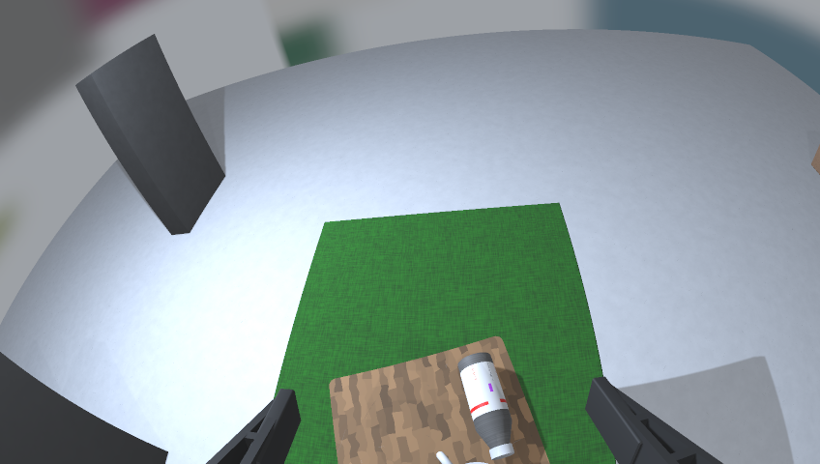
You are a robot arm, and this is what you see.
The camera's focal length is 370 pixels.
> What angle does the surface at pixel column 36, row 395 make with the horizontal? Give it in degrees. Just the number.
90
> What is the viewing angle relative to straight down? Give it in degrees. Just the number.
46
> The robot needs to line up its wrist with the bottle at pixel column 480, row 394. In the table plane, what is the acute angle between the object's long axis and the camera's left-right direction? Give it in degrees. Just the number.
80
